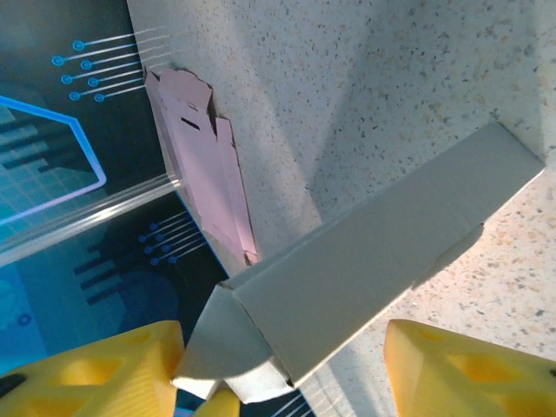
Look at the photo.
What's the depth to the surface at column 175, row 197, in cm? Along the camera's viewing axis, the surface at column 175, row 197 is 95.2 centimetres out.
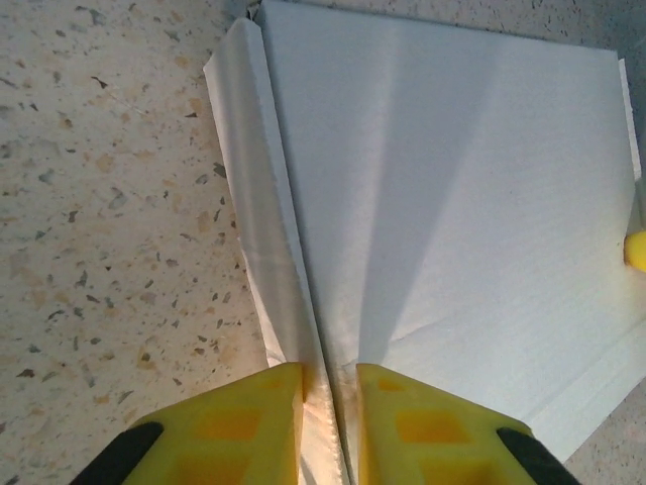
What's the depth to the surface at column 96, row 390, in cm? Along the camera's viewing axis, the surface at column 96, row 390 is 8.8 centimetres out.
